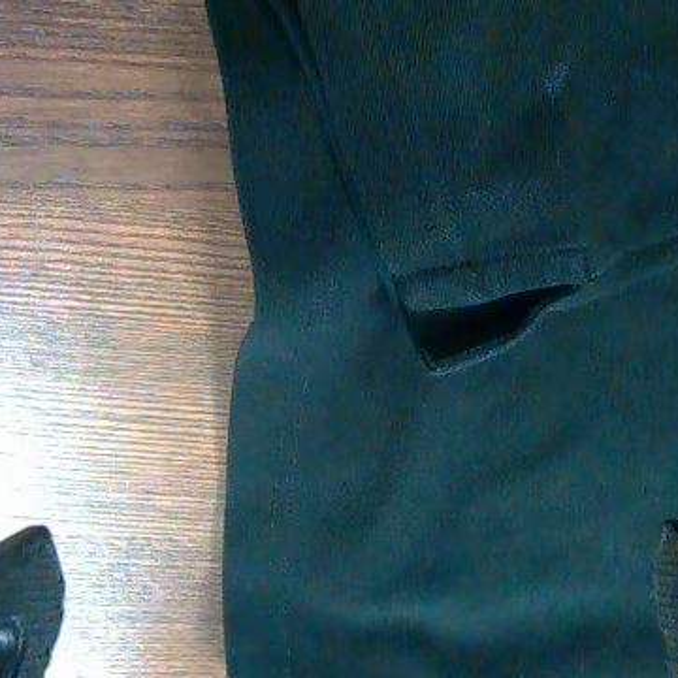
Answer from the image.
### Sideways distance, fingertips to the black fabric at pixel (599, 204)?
Right by 61 millimetres.

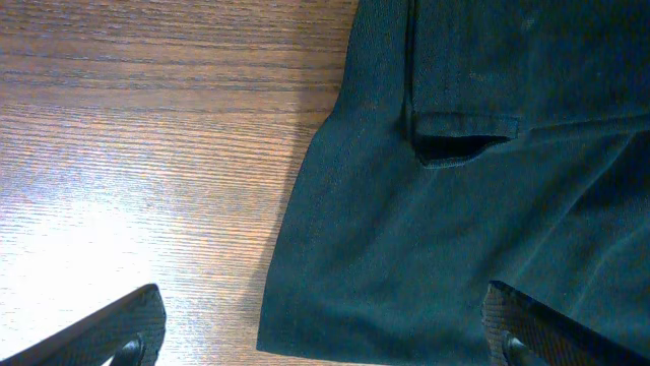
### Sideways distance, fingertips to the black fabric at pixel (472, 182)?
Right by 75 millimetres.

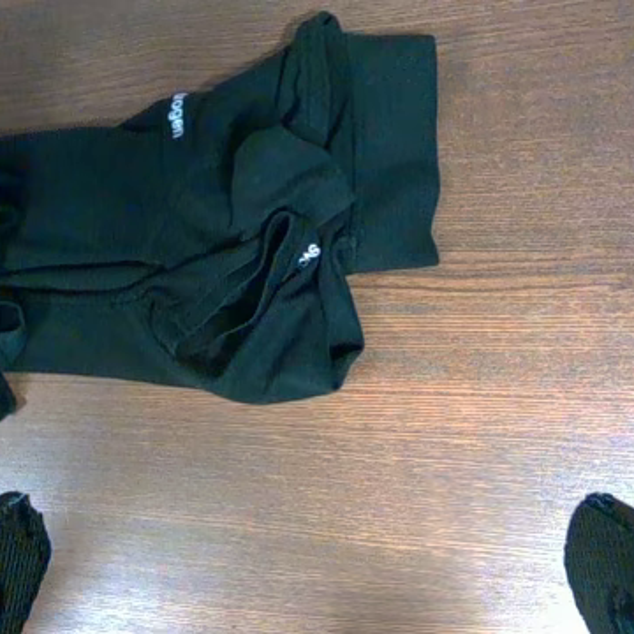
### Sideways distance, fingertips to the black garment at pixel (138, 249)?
Left by 131 millimetres.

